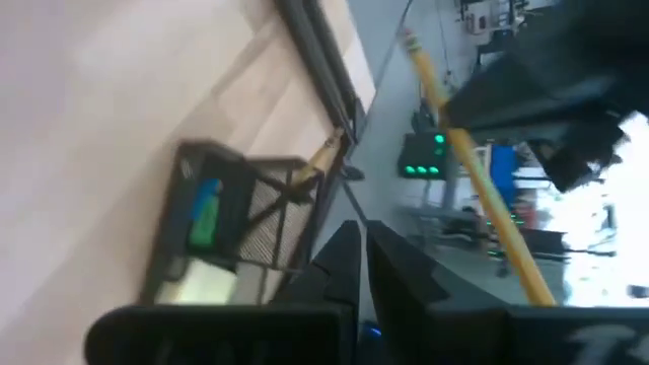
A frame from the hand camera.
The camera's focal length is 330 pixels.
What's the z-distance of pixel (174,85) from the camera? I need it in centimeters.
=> 30.2 centimeters.
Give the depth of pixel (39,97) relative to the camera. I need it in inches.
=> 8.5 inches.
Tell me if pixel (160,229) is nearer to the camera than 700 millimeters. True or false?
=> True.
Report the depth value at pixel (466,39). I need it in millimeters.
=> 5002 millimeters.
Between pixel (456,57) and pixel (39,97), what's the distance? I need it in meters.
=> 5.453 meters.
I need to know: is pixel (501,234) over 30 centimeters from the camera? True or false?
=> False.
